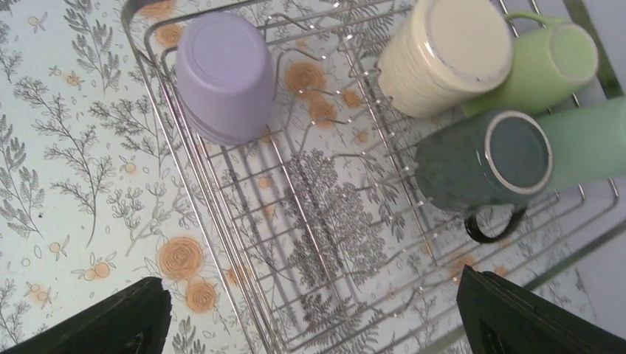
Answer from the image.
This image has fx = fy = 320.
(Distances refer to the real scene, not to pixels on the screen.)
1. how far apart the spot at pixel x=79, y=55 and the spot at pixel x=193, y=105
around 17.4 centimetres
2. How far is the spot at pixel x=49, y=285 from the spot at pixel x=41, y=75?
around 18.7 centimetres
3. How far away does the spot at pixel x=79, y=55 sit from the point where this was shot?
around 29.4 centimetres
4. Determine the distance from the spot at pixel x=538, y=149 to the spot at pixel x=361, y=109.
around 17.4 centimetres
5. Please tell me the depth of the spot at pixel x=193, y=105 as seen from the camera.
around 21.3 centimetres
